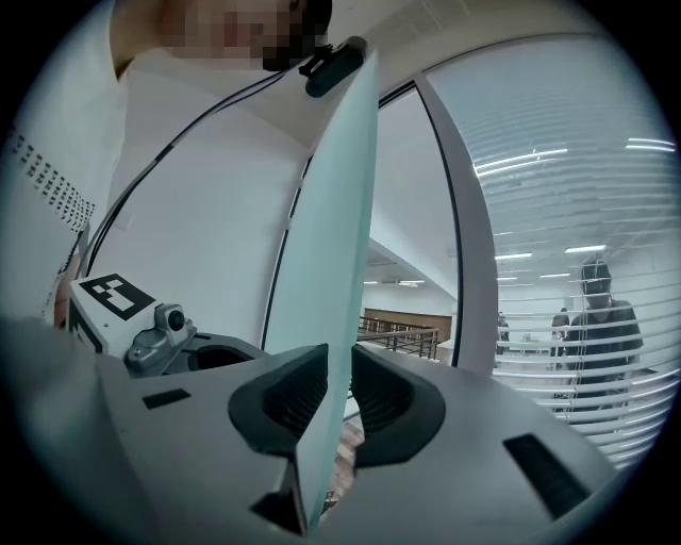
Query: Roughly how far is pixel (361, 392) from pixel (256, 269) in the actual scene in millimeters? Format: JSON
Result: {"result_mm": 923}
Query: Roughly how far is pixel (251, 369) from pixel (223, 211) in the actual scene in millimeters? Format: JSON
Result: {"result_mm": 974}
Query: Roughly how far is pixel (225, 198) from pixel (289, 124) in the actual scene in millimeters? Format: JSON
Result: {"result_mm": 730}
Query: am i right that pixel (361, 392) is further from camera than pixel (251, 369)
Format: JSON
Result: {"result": true}
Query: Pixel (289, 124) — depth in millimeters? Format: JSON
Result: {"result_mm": 890}
